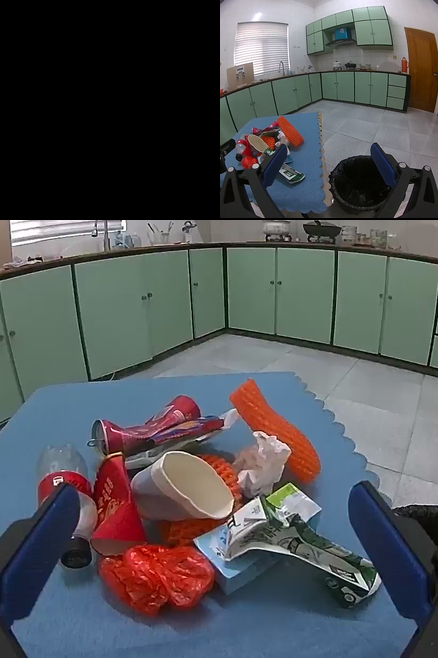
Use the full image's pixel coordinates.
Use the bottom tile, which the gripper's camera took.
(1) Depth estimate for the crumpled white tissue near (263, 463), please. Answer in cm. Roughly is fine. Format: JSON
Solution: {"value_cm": 33}
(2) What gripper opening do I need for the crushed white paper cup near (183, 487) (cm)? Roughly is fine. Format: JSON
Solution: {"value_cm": 8}
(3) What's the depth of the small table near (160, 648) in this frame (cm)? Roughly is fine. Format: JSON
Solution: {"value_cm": 19}
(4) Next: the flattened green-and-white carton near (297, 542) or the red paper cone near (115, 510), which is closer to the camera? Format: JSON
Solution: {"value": "flattened green-and-white carton"}
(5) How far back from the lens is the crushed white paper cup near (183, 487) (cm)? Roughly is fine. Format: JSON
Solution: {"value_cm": 26}
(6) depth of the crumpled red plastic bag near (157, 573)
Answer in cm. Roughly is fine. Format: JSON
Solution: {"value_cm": 22}
